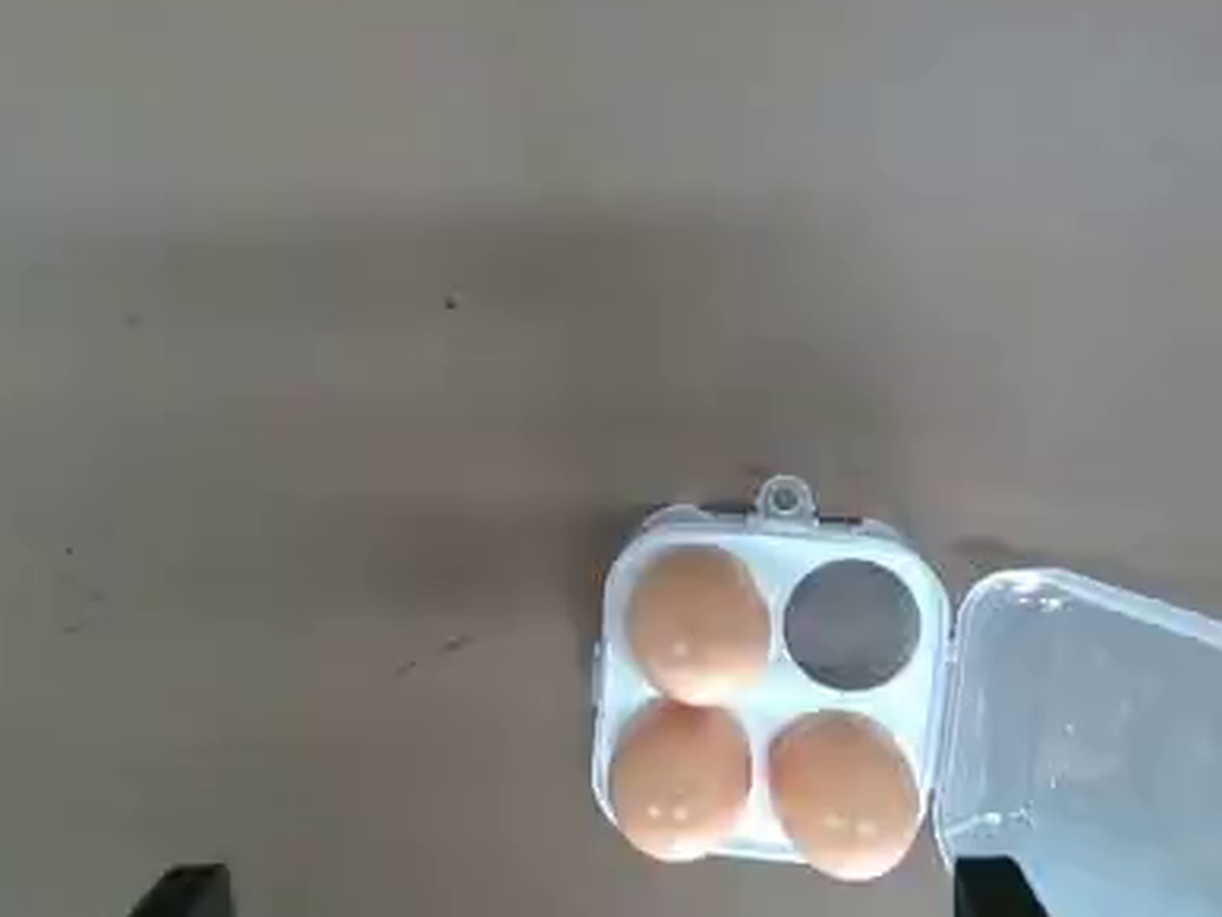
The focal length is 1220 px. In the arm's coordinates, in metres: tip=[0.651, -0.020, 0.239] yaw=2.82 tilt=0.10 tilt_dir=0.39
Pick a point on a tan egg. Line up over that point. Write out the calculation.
Tan egg: pixel (845, 798)
Where the gripper would land: (701, 479)
Error right in the image ≈ 0.044 m
Error up in the image ≈ -0.083 m
Image right, in the arm's axes = (cos(yaw), sin(yaw)) = (cos(2.82), sin(2.82)) = (-0.949, 0.316)
Image up, in the arm's axes = (-sin(yaw), cos(yaw)) = (-0.316, -0.949)
Move = error right × image right + error up × image up = 0.044 × (-0.949, 0.316) + (-0.083) × (-0.316, -0.949) = (-0.016, 0.093) m
New position = tip + move = (0.651, -0.020) + (-0.016, 0.093) = (0.635, 0.073) m
Length of the move = √((-0.016)² + 0.093²) = 0.094 m
Lined up before the move (within 0.02 m)? 0.094 ≥ 0.02, so no
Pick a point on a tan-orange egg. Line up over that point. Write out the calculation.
Tan-orange egg: pixel (700, 622)
Where the gripper would land: (701, 479)
Error right in the image ≈ 0.003 m
Error up in the image ≈ -0.031 m
Image right, in the arm's axes = (cos(yaw), sin(yaw)) = (cos(2.82), sin(2.82)) = (-0.949, 0.316)
Image up, in the arm's axes = (-sin(yaw), cos(yaw)) = (-0.316, -0.949)
Move = error right × image right + error up × image up = 0.003 × (-0.949, 0.316) + (-0.031) × (-0.316, -0.949) = (0.007, 0.030) m
New position = tip + move = (0.651, -0.020) + (0.007, 0.030) = (0.658, 0.010) m
Length of the move = √(0.007² + 0.030²) = 0.031 m
Lined up before the move (within 0.02 m)? 0.031 ≥ 0.02, so no
